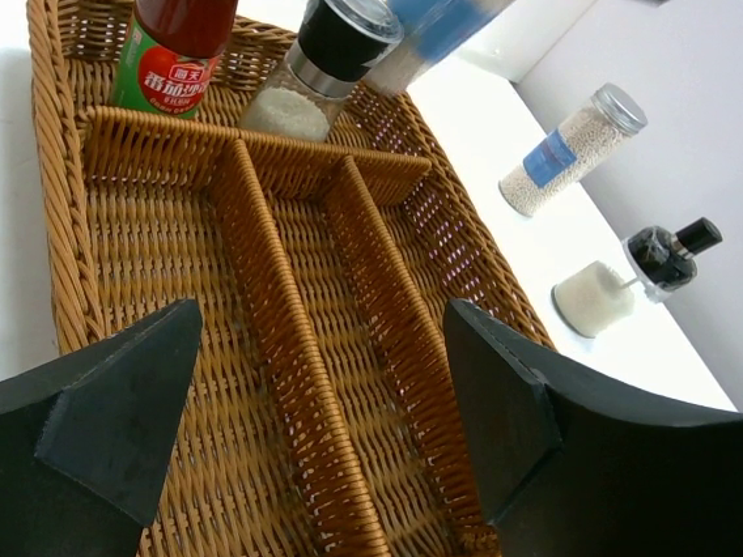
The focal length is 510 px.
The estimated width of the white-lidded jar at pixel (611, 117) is 57 millimeters.
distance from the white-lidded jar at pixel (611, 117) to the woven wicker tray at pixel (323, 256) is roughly 330 millimeters
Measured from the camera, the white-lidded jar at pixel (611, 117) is 486 millimeters away.
